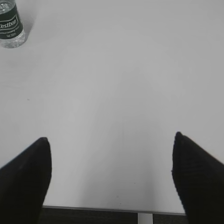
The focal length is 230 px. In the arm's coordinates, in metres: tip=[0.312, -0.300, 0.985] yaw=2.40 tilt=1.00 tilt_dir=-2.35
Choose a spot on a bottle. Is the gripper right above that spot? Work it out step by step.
Bottle: pixel (3, 22)
Going straight down, the gripper lands at: (98, 211)
Gap right in the image ≈ -0.174 m
Gap up in the image ≈ 0.295 m
Image right, in the arm's axes = (cos(yaw), sin(yaw)) = (cos(2.40), sin(2.40)) = (-0.737, 0.675)
Image up, in the arm's axes = (-sin(yaw), cos(yaw)) = (-0.675, -0.737)
Move = gap right × image right + gap up × image up = -0.174 × (-0.737, 0.675) + 0.295 × (-0.675, -0.737) = (-0.071, -0.335) m
Target = tip + move = (0.312, -0.300) + (-0.071, -0.335) = (0.241, -0.635) m
Length of the move = √((-0.071)² + (-0.335)²) = 0.342 m
Lined up (within 0.02 m)? 0.342 ≥ 0.02, so no
